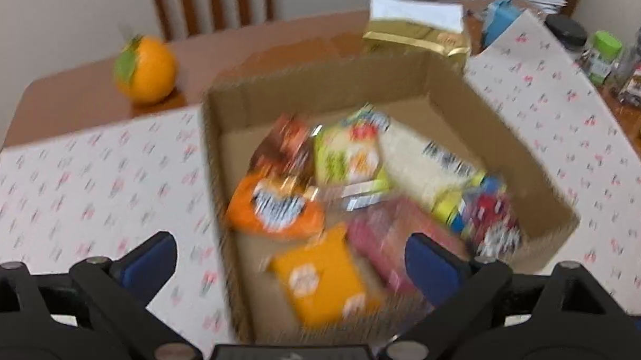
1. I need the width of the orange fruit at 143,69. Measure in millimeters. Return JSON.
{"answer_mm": 76}
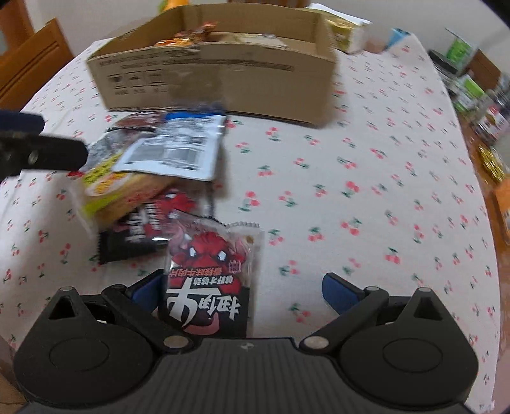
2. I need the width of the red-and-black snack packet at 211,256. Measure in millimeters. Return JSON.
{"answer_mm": 48}
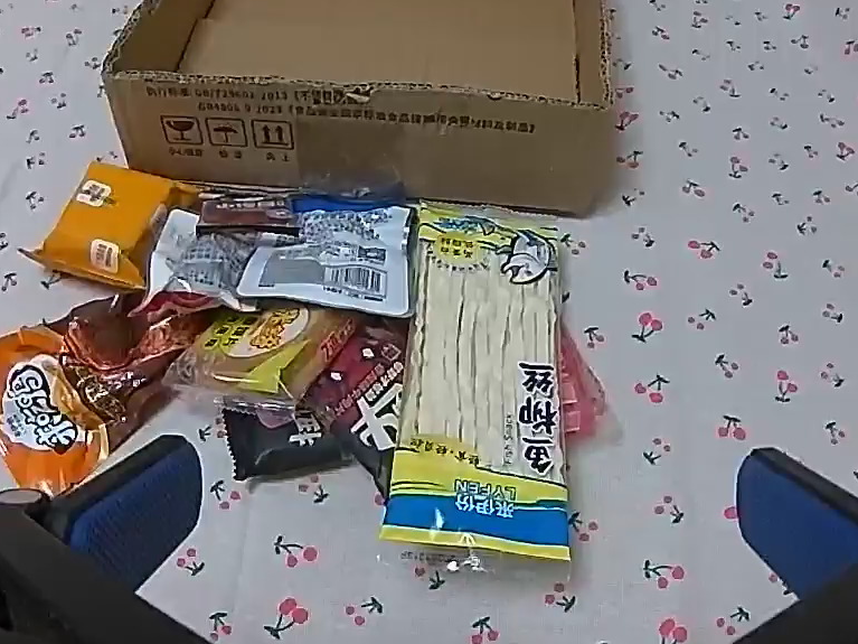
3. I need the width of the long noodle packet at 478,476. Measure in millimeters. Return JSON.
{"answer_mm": 62}
